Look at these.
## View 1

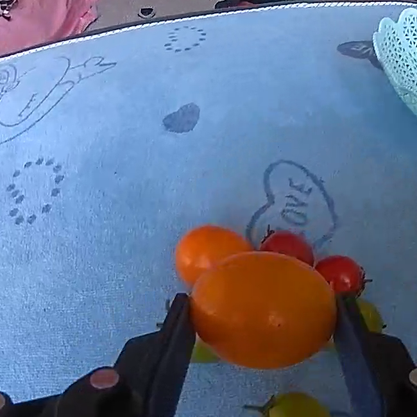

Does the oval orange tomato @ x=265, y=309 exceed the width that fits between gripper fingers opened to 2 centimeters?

Yep

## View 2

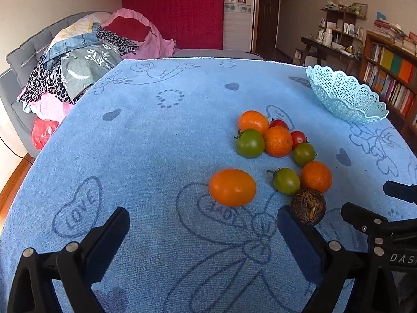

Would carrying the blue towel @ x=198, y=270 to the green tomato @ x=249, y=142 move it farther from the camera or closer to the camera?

Farther

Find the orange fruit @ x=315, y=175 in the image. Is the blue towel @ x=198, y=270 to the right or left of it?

Left

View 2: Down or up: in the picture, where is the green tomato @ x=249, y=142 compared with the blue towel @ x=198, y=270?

Up

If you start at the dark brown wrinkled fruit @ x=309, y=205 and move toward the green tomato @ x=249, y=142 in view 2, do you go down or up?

Up

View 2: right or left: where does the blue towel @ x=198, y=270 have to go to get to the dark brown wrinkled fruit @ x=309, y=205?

Right

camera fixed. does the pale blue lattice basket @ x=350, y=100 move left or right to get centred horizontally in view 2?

Left

